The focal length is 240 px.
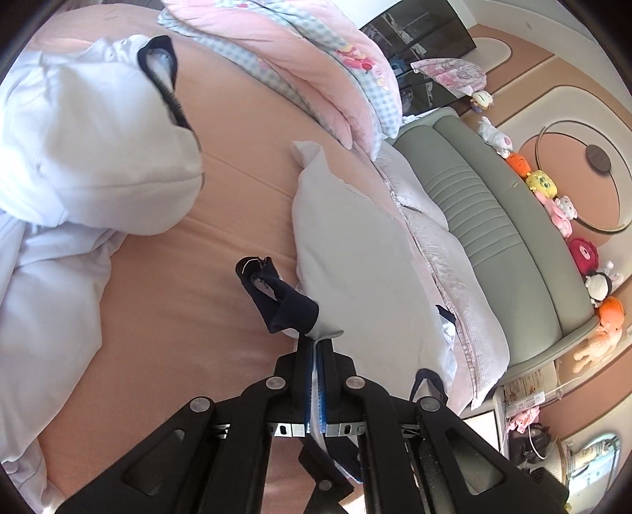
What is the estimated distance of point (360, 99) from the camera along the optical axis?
0.59 meters

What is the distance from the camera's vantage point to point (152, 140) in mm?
90

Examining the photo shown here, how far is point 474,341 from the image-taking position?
1.733ft

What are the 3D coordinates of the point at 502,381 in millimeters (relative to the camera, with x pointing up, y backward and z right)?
(-425, -641, 726)

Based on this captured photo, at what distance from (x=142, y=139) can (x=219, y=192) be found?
144mm

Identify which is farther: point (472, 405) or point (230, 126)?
point (472, 405)

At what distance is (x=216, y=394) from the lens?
13.0 centimetres

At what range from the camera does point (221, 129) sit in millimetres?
291

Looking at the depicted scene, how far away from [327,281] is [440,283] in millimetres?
559

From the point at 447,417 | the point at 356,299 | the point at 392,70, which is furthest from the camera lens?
the point at 392,70

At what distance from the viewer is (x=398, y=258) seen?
1.267ft

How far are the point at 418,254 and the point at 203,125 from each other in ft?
2.12

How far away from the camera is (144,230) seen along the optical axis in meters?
0.11

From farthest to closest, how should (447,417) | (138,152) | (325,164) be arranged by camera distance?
(325,164), (138,152), (447,417)

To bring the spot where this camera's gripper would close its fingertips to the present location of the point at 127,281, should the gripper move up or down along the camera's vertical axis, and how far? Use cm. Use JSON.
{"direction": "up", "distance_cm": 2.8}

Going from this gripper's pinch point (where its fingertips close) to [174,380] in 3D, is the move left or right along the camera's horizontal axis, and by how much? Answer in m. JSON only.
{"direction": "left", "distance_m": 0.081}

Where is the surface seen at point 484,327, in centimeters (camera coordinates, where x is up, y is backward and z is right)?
(-16.6, -56.2, 50.0)

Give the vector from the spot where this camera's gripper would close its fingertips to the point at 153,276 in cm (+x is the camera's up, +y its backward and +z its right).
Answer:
(3.0, -0.9, -10.8)

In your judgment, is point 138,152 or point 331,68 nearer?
point 138,152

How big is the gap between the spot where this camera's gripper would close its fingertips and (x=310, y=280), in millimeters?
91

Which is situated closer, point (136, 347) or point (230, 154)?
point (136, 347)

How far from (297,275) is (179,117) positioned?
0.18m

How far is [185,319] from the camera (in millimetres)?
143

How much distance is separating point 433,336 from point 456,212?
36.59 inches

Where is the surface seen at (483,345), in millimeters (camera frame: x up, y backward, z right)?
(-205, -519, 467)

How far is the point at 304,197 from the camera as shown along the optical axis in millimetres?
281

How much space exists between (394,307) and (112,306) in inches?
11.23
